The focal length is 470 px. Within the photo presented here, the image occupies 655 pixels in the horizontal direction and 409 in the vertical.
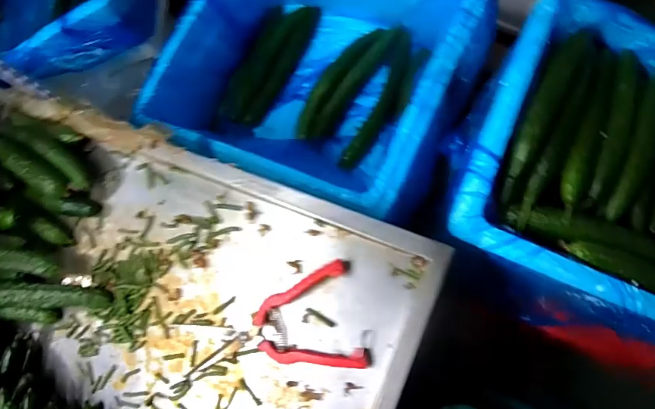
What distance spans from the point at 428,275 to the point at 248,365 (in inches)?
8.70

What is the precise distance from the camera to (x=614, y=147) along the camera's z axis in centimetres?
50.2

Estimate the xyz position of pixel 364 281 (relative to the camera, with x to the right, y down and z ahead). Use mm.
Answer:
(37, 78, 466)

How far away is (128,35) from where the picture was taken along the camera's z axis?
0.849m

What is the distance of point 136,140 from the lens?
0.545 metres

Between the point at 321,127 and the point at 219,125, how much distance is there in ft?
0.621

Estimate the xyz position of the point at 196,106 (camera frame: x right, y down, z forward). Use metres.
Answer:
(-0.228, -0.168, 0.761)

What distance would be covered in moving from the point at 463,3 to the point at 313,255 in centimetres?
39.6

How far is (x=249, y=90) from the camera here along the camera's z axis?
814mm

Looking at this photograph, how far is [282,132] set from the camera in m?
0.787

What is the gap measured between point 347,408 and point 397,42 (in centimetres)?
58.6

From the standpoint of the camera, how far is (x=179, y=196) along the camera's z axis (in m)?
0.548

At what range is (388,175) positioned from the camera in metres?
0.556

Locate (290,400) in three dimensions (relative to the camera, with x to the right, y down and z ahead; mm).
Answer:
(-46, 205, 465)

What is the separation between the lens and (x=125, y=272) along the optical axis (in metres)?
0.549

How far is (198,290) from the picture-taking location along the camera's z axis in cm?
51.6

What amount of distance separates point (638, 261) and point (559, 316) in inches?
5.02
